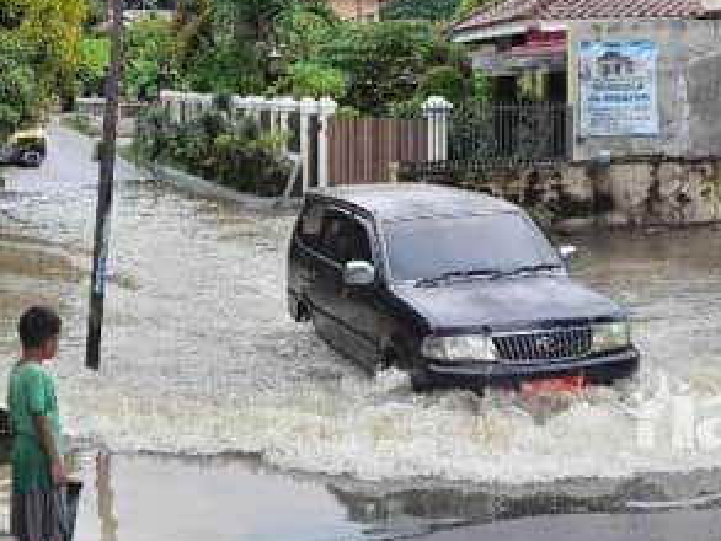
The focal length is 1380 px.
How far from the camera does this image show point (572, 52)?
2362 cm

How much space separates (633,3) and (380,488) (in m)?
19.2

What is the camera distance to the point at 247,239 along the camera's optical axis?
74.1 ft

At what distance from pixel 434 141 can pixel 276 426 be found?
1531 centimetres

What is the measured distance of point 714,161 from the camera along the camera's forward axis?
23.9 m

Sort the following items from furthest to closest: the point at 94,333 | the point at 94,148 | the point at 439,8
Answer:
1. the point at 439,8
2. the point at 94,148
3. the point at 94,333

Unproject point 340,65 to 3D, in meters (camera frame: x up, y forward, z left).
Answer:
(4.64, 30.94, 0.45)

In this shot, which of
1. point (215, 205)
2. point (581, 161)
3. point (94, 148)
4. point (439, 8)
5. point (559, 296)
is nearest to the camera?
point (559, 296)

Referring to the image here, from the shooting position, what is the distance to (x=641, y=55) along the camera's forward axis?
78.4 feet

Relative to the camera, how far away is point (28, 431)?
20.5ft

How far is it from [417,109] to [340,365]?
47.0 ft

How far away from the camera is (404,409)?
10007 mm

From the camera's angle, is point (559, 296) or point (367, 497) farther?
point (559, 296)

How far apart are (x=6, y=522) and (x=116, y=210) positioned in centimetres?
1991

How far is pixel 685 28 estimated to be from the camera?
78.8 ft

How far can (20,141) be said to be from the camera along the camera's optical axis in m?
41.7

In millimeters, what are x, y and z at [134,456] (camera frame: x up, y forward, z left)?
(-1282, 9578, 1570)

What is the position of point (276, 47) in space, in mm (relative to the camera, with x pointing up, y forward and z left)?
(6255, 38356, 2348)

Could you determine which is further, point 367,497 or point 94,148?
point 94,148

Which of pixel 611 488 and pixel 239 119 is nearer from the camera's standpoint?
pixel 611 488

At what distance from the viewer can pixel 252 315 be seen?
15.6 meters

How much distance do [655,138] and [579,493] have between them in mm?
16527

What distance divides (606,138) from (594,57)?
141 centimetres
